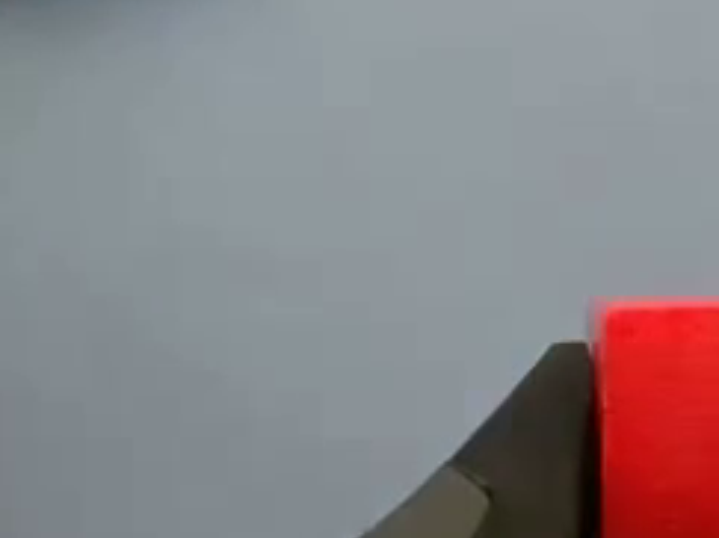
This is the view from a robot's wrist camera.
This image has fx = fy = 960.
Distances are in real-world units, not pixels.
How far from the spot at pixel (649,202) is the spot at pixel (608,187)?

17 mm

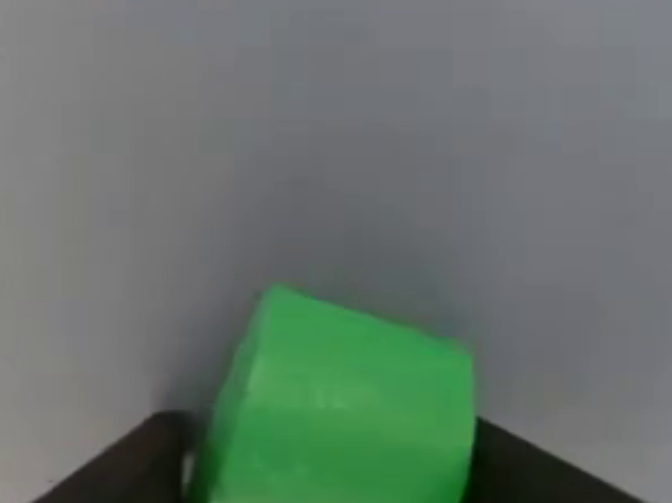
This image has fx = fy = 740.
How far from the spot at pixel (420,205) is the spot at pixel (377,187)?

6 mm

